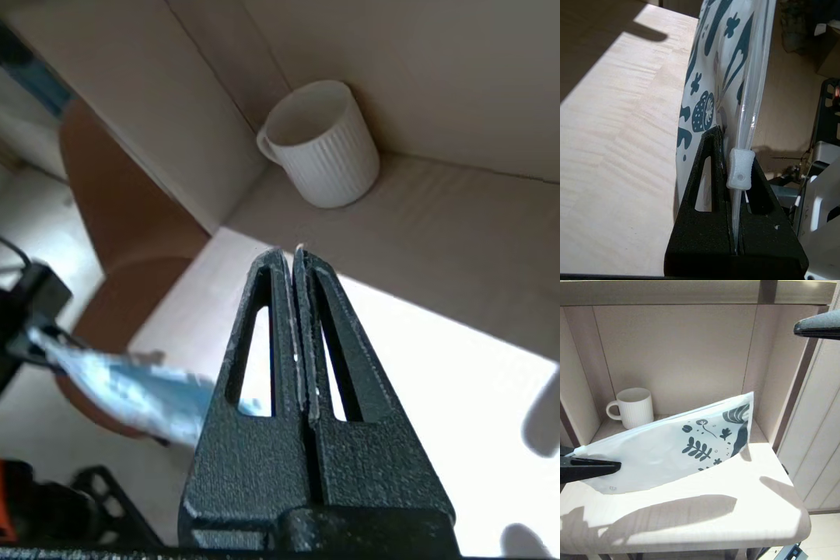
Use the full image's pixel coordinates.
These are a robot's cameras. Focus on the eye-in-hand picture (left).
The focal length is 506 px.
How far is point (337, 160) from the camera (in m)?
0.49
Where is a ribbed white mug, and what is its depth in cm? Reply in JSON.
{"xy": [322, 147], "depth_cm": 47.5}
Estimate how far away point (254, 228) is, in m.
0.59
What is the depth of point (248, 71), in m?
0.56
